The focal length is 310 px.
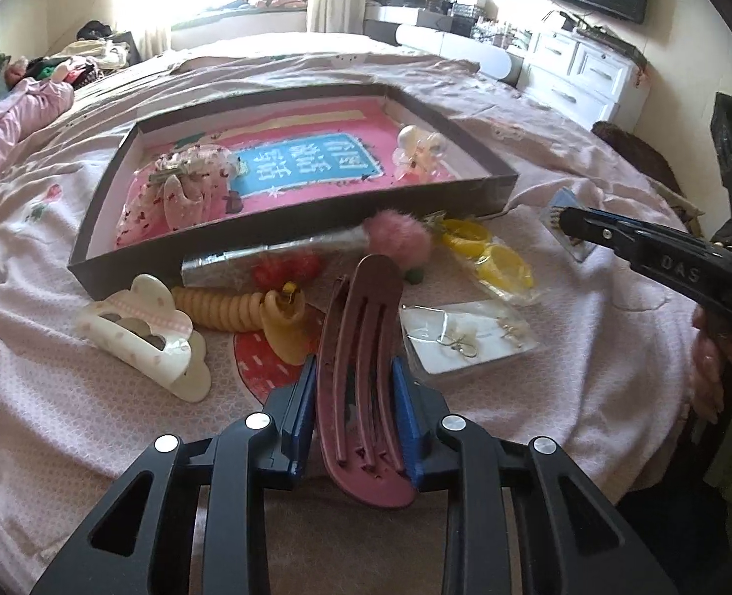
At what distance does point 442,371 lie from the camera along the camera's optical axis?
4.70 inches

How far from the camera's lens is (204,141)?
9.90 inches

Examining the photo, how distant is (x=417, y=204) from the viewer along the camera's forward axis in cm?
17.4

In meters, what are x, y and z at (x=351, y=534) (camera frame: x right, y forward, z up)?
(-0.004, 0.082, -0.082)

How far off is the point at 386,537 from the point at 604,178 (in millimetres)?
495

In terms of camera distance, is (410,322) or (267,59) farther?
(267,59)

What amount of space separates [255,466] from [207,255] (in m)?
0.100

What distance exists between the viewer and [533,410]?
12.0 cm

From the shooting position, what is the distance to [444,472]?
2.51 inches

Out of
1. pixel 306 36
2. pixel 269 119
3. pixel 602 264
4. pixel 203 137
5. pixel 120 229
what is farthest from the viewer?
pixel 306 36

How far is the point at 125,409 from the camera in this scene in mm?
95

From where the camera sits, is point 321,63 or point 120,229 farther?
point 321,63

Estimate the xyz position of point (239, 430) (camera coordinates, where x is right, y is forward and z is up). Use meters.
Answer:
(-0.033, 0.070, -0.035)

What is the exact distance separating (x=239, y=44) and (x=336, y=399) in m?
1.388

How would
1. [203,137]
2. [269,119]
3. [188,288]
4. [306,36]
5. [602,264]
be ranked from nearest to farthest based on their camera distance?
[188,288]
[602,264]
[203,137]
[269,119]
[306,36]

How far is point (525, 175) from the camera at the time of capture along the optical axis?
0.863 feet

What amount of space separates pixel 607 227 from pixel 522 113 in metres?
0.425

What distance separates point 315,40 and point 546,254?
4.117 feet

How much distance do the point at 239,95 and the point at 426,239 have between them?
10.61 inches

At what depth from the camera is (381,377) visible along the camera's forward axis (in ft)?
0.366

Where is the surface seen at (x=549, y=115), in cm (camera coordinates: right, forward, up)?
(37.2, 44.7, 35.8)

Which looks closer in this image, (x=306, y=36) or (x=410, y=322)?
(x=410, y=322)

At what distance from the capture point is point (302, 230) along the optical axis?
0.154 meters
